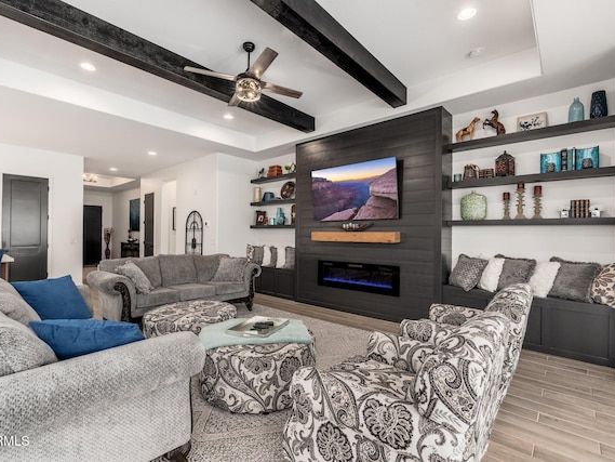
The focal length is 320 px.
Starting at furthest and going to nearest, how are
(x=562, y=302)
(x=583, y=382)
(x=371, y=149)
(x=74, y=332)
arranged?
(x=371, y=149) > (x=562, y=302) > (x=583, y=382) > (x=74, y=332)

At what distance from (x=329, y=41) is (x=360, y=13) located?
360mm

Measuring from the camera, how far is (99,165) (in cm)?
724

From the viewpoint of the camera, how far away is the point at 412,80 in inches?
163

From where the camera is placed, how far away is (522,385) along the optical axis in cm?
274

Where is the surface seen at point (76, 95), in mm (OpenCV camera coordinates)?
(-2879, -1680, 3918)

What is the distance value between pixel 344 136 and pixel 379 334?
12.2 feet

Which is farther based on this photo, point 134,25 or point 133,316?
point 133,316

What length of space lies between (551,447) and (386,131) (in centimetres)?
388

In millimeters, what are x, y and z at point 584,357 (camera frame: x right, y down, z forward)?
(2692, 1232, 3238)

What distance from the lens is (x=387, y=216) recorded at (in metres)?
4.66

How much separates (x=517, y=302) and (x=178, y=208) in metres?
6.84

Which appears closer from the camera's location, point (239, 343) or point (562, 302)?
point (239, 343)

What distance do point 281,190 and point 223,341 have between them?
179 inches

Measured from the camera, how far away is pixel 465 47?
11.2 ft

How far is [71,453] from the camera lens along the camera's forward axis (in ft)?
3.91

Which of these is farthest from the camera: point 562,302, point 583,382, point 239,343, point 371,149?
point 371,149

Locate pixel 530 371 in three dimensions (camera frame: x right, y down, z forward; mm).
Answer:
(2027, 1282, 3015)

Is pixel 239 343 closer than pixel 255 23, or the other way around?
pixel 239 343

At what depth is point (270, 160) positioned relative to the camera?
22.8 feet

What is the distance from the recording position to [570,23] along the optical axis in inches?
101

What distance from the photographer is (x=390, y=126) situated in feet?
15.3

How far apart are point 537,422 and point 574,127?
9.87 ft
